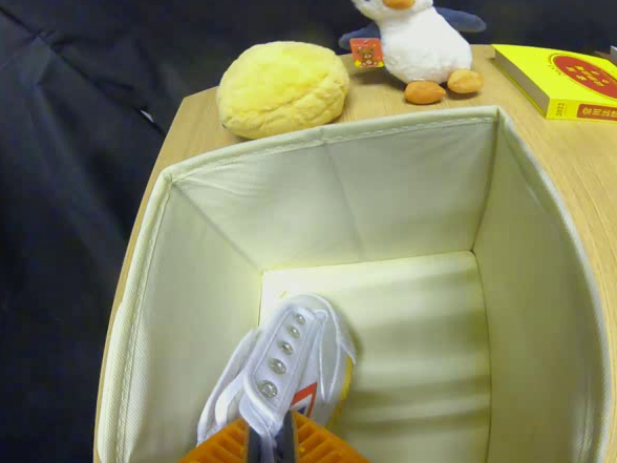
- Let me check the distance from the spot at pixel (387, 343) to the spot at pixel (330, 97). In cm, please. Just the number.
= 29.6
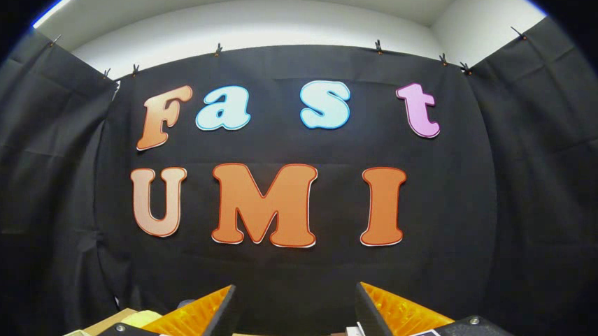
- Let me check the distance from the spot at pixel (172, 111) to the spot at pixel (147, 249). In cm, please. Just the number.
= 68.7
